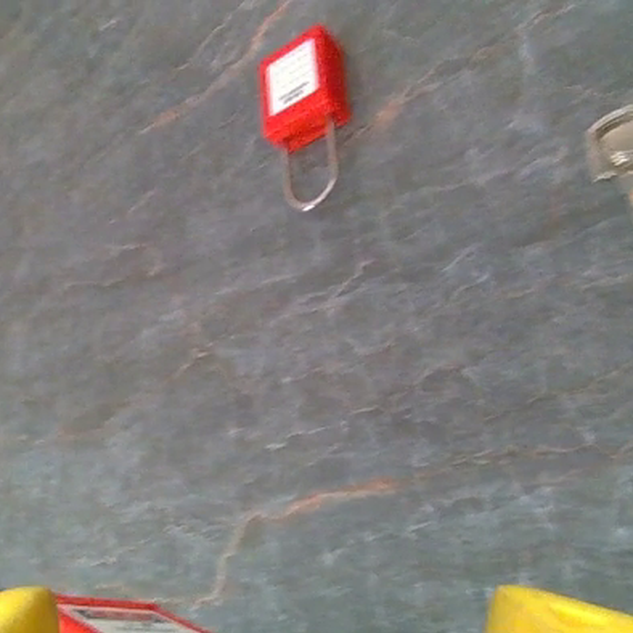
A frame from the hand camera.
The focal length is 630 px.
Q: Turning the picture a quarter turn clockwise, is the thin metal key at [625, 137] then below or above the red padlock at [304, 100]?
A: Below
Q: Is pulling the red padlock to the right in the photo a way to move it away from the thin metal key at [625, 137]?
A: No
